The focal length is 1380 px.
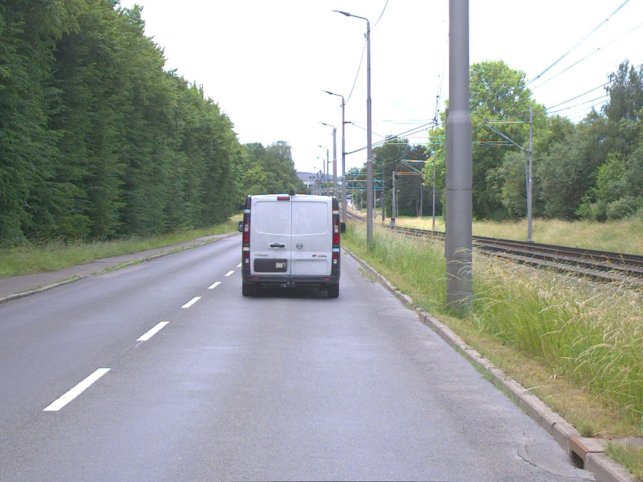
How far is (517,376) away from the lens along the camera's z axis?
12.7 meters

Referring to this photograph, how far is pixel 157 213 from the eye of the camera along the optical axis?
72259mm

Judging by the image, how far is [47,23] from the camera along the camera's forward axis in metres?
45.5

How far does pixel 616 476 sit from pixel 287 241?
17.1 m

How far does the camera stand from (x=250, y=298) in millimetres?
25649

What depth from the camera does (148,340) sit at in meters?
17.0

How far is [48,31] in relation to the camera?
43988mm

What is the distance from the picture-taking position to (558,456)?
362 inches

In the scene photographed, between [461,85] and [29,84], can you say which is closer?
[461,85]

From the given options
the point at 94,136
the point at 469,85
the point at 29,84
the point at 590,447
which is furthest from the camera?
the point at 94,136

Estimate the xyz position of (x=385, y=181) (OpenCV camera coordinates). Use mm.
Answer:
(2432, -2264, 52432)

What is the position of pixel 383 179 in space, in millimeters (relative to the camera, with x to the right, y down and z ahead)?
(2367, -2314, 52426)

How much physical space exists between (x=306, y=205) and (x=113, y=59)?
33.1 meters

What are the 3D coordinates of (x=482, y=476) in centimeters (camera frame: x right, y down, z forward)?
(100, 145, 856)

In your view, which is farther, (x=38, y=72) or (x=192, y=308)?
(x=38, y=72)

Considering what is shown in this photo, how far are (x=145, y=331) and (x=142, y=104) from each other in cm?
4914

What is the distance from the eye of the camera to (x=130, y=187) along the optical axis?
70.1m

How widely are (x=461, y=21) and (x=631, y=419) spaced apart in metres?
12.6

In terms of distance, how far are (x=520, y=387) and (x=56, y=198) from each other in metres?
38.4

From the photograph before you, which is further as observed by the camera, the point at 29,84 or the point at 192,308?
the point at 29,84

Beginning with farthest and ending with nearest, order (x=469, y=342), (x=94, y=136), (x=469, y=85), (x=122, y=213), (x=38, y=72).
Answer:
(x=122, y=213)
(x=94, y=136)
(x=38, y=72)
(x=469, y=85)
(x=469, y=342)

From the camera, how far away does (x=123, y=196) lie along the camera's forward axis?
61.5m

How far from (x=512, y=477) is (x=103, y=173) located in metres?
49.5
